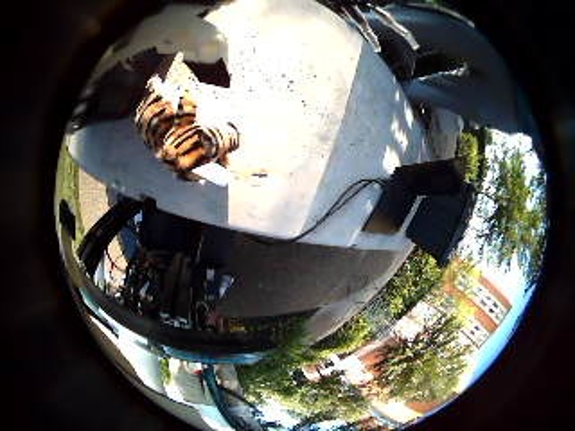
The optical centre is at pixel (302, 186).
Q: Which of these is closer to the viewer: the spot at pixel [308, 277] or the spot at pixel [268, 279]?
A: The spot at pixel [268, 279].
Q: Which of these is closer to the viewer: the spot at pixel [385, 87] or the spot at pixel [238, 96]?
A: The spot at pixel [238, 96].
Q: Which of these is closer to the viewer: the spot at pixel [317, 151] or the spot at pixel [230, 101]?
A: The spot at pixel [230, 101].
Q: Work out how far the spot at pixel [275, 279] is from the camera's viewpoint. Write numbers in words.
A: One hundred eight centimetres.
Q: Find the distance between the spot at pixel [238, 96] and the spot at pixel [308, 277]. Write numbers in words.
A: One hundred forty-eight centimetres.
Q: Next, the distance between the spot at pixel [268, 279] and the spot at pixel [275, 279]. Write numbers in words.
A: Seven centimetres.
